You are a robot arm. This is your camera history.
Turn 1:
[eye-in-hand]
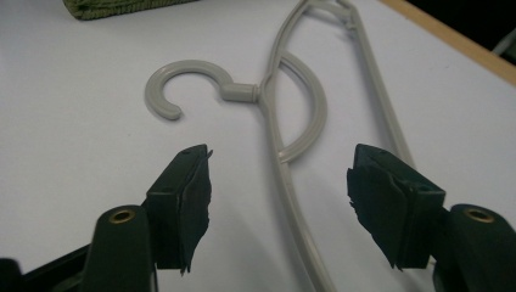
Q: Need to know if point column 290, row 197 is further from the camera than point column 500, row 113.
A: No
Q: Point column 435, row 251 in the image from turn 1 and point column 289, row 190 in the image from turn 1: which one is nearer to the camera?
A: point column 435, row 251 in the image from turn 1
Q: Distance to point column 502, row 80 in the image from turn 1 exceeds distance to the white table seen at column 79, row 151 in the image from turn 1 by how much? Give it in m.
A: 0.121
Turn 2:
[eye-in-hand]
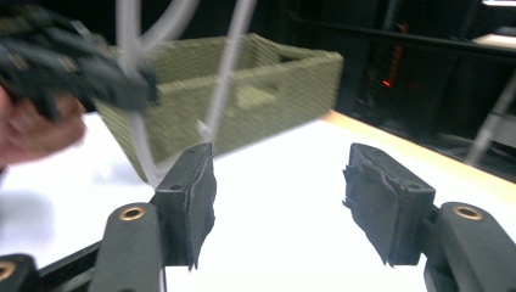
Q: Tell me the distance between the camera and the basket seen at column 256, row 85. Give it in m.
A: 0.397
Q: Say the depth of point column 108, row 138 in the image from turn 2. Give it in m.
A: 0.434
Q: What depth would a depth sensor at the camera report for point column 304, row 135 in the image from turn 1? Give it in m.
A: 0.191
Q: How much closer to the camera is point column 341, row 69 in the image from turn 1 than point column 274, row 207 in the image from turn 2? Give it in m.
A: 0.061
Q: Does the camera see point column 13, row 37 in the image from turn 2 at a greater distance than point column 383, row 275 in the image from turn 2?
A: No
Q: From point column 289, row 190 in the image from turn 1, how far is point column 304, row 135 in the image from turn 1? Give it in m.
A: 0.045
